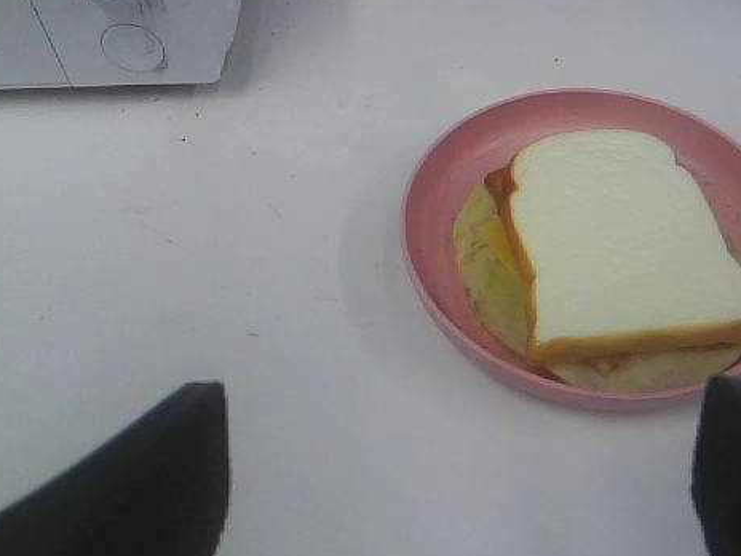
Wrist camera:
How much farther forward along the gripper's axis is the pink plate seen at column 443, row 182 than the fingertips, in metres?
0.332 metres.
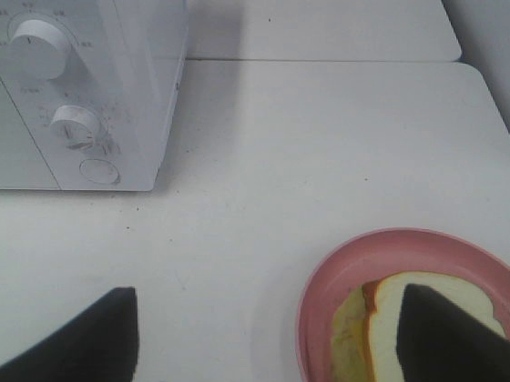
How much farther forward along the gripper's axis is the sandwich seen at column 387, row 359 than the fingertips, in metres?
0.158 metres.
